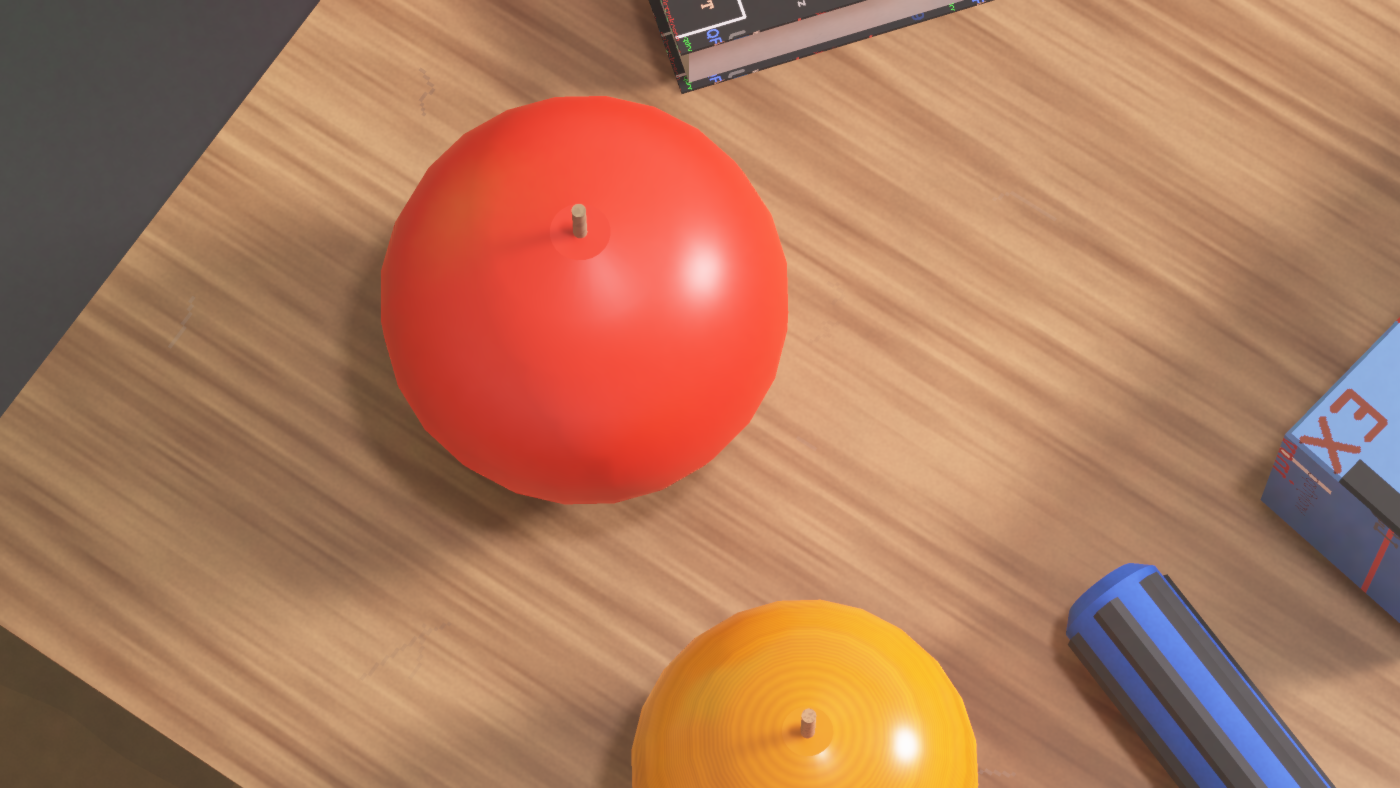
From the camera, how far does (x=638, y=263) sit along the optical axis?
31.54 inches

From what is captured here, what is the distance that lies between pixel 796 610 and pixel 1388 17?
184 millimetres

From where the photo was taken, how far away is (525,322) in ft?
2.625

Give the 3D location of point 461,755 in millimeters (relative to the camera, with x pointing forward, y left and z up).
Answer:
(841, 44, -67)

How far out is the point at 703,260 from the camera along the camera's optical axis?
806mm

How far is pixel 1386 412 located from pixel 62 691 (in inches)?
33.29

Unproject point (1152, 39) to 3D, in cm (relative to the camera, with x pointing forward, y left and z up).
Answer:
(88.9, -8.8, 6.9)

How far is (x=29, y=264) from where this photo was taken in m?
0.874

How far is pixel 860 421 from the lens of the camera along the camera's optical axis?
2.831 feet

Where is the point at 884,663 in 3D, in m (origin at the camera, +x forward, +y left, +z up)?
(0.793, -0.032, -0.047)

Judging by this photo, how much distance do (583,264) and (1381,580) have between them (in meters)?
0.161

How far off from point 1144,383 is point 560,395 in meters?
0.126

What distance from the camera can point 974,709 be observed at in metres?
0.844

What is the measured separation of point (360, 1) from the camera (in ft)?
2.925

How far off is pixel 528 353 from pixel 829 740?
3.40 inches

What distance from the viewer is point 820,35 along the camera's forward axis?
2.900ft

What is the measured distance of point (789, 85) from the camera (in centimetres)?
88.6

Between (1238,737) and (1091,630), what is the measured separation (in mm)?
33
